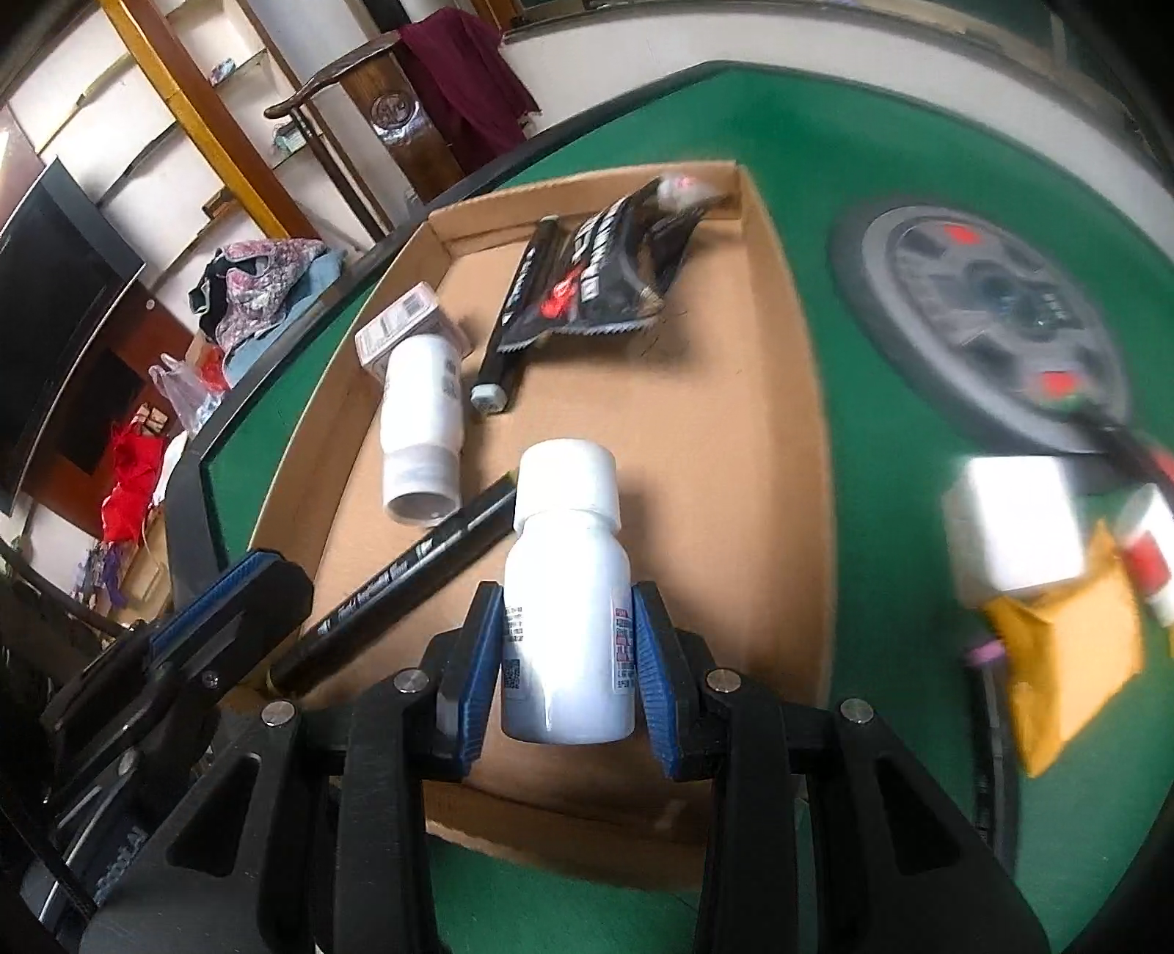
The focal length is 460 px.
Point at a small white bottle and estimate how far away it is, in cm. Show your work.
Position in the image: (566, 587)
Edge pixels: (503, 592), (632, 592)
Apparent size = 632 - 503 = 129 px
Physical size ≈ 3.2 cm
Depth = focal length × physical size / apparent size = 460 × 3.2 / 129 = 11.4 cm
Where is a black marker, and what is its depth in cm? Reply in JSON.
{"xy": [412, 573], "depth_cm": 15.0}
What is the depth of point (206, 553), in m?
0.21
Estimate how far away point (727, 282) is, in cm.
18.8
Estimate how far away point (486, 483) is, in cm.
17.4
